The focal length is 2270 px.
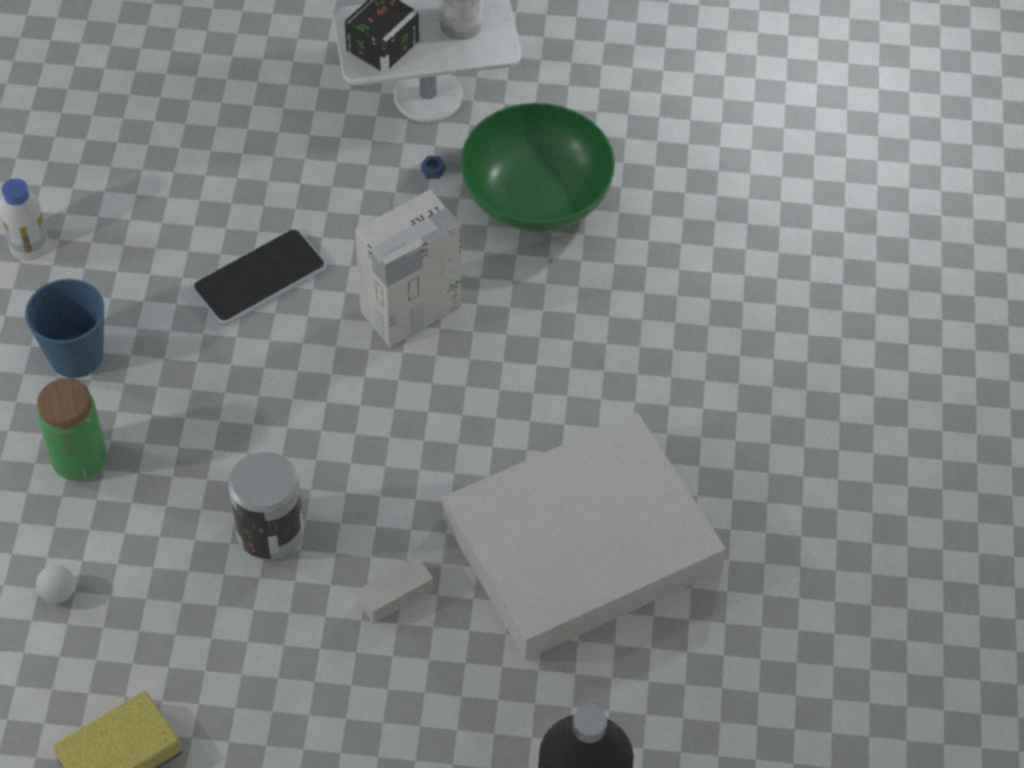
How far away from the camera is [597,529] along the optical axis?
2450 mm

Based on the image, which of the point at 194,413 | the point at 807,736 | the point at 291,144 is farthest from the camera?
the point at 291,144

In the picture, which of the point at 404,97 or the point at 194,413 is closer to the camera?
the point at 194,413

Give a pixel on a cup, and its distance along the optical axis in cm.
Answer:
(68, 325), 261.8 cm

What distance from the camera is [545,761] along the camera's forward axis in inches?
82.13

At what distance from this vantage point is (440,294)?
8.583ft

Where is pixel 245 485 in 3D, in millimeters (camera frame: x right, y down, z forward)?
(-281, 107, 2398)

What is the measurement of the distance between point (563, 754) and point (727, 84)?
1096 mm

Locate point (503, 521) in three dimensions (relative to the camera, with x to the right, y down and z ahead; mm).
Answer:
(-9, 148, 2453)

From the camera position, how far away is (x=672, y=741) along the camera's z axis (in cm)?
236.2

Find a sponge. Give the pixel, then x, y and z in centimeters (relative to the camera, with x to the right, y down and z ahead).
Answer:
(122, 739), at (-39.7, 36.3, 232.0)

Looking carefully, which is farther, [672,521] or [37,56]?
[37,56]

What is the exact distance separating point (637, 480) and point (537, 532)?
0.128 metres

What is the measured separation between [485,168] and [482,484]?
18.33 inches

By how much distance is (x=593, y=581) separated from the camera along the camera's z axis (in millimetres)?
2414

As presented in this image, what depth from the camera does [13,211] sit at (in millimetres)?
2625

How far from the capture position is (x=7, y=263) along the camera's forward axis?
2.691 metres

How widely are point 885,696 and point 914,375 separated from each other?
0.414 meters

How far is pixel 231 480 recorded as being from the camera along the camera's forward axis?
240.2 centimetres
